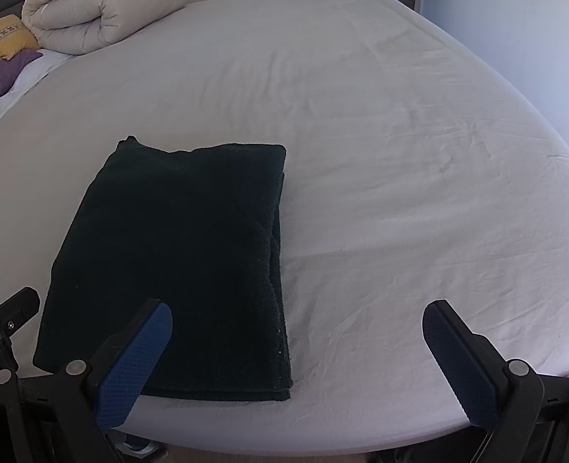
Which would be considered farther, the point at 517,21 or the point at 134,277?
the point at 517,21

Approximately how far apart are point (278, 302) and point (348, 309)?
0.065m

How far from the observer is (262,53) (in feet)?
2.025

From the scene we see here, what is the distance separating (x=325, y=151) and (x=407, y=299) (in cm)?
21.6

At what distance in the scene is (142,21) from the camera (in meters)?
0.992

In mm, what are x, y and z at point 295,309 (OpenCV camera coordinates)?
(9, 66, 250)

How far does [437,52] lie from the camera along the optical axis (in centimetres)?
58.9

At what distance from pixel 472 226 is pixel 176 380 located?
31.4cm

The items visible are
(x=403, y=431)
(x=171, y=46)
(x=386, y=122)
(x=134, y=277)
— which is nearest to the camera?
(x=403, y=431)

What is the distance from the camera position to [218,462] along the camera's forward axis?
1.862ft

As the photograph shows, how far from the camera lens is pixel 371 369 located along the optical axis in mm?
212

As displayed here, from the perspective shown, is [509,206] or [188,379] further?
[509,206]

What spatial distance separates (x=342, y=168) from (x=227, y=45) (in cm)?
57.1

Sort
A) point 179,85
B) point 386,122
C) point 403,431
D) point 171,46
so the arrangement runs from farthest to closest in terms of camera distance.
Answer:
point 171,46
point 179,85
point 386,122
point 403,431

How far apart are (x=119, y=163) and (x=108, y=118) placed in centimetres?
26.1

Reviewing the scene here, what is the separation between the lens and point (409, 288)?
250 mm

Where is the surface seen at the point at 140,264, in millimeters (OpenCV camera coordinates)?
(-124, 30, 242)

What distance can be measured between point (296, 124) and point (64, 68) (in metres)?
1.110

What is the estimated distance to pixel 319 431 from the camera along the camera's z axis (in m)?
0.188

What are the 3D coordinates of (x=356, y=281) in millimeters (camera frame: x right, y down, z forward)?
(63, 44, 261)

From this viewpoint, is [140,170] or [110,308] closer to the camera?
[110,308]

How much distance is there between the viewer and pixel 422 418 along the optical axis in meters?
0.183

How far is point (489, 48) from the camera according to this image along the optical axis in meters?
1.202
